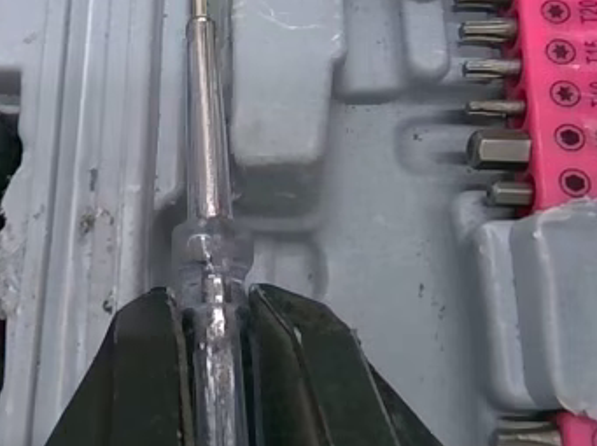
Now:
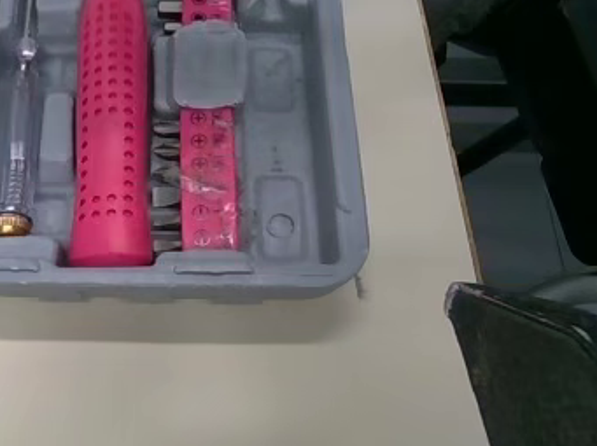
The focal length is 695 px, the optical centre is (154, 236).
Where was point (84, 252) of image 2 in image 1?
out of view
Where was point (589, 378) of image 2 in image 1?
on the gripper
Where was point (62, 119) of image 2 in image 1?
hidden
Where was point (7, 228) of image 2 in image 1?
out of view
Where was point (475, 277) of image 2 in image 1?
out of view
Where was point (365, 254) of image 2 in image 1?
out of view
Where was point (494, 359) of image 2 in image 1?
on the gripper
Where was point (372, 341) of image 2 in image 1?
out of view
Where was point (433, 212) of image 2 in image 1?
out of view
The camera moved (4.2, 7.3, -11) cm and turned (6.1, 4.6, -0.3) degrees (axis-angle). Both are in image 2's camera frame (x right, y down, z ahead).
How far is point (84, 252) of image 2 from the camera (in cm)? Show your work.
In image 1: out of view, so can't triangulate
Depth by eye ≈ 18.8 cm
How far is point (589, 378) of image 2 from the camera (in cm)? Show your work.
In image 1: it moves with the camera, so can't triangulate
Depth by eye ≈ 7.0 cm
